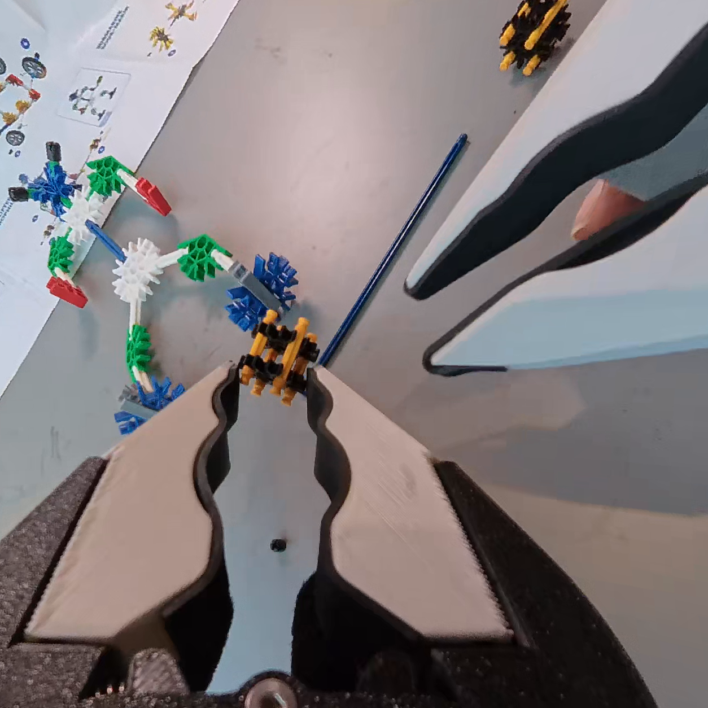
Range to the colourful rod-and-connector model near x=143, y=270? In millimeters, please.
Roughly 255 mm.
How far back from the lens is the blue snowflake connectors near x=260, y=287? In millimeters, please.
It's about 205 mm away.
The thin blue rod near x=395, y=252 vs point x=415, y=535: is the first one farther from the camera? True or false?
true
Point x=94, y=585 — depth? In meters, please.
Somewhere near 0.059 m.
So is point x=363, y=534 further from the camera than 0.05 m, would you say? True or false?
true
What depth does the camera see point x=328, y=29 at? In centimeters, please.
Looks like 29.5 cm.
